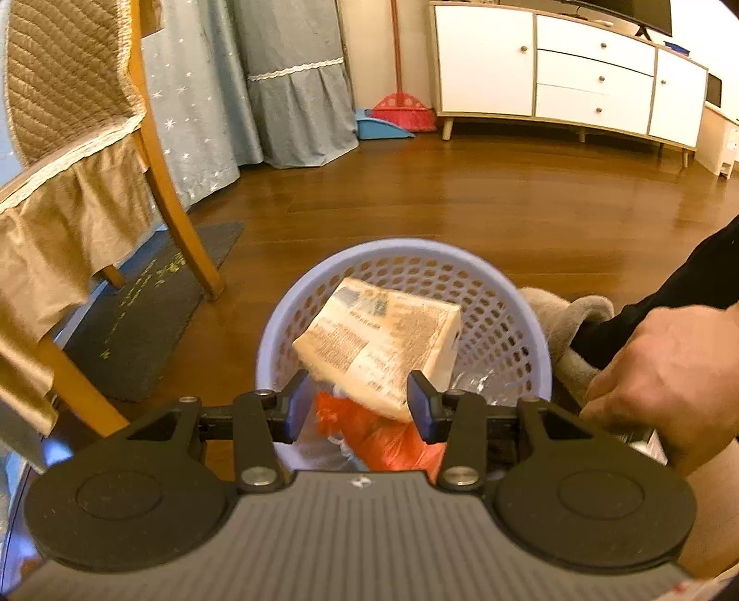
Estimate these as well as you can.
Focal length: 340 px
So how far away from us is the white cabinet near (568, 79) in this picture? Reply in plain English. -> I'd estimate 994 mm.
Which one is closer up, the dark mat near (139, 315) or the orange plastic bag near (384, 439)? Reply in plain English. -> The orange plastic bag, I think.
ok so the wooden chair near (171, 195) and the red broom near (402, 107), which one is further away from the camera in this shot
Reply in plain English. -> The red broom is the more distant one.
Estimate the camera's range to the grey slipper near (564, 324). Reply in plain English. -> Estimated at 404 mm.
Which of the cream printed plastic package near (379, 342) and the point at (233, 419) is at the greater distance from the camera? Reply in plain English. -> Probably the cream printed plastic package near (379, 342).
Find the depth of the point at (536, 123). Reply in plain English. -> Estimated at 1382 mm.
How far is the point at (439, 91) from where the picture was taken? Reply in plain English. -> I'd say 1153 mm.
